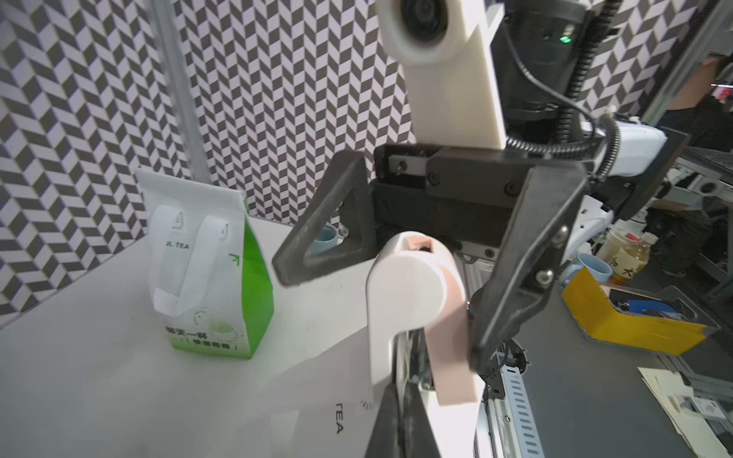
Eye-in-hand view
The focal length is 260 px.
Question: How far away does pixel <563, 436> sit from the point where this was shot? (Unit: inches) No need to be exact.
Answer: 17 in, roughly.

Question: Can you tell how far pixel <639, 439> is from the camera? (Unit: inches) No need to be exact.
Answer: It's about 18 in away.

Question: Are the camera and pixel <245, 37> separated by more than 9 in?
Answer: yes

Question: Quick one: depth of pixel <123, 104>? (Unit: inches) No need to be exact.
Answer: Approximately 19 in.

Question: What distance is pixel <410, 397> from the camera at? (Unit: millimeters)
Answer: Estimated at 82 mm.

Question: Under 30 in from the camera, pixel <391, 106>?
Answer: yes

